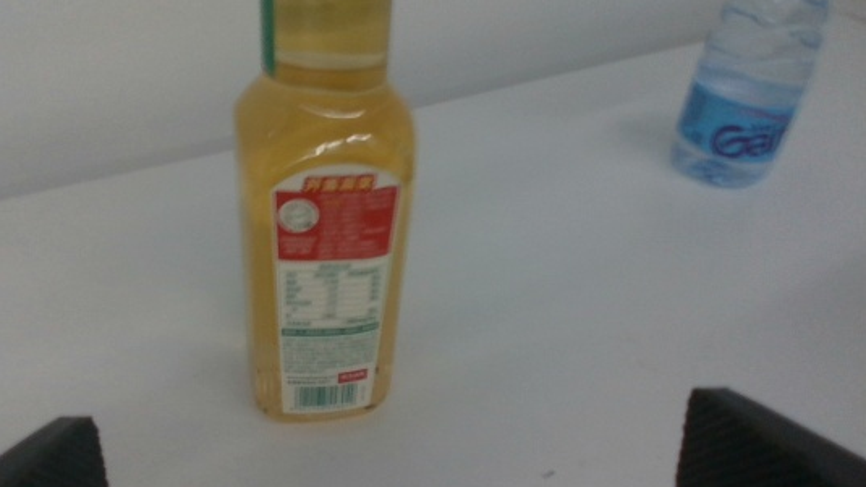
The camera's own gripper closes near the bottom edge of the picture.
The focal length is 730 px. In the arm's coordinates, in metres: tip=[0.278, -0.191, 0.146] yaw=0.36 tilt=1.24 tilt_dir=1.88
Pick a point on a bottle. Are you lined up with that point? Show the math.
Bottle: at (755, 68)
Where the gripper would land, going straight down: below the image
Offset right in the image ≈ 0.240 m
Offset up in the image ≈ 0.340 m
Image right, in the arm's axes = (cos(yaw), sin(yaw)) = (cos(0.36), sin(0.36)) = (0.936, 0.352)
Image up, in the arm's axes = (-sin(yaw), cos(yaw)) = (-0.352, 0.936)
Move = offset right × image right + offset up × image up = 0.240 × (0.936, 0.352) + 0.340 × (-0.352, 0.936) = (0.105, 0.403) m
Goal = tip + move = (0.278, -0.191) + (0.105, 0.403) = (0.383, 0.212) m
Length of the move = √(0.105² + 0.403²) = 0.416 m
Lined up (within 0.02 m)? 0.416 ≥ 0.02, so no
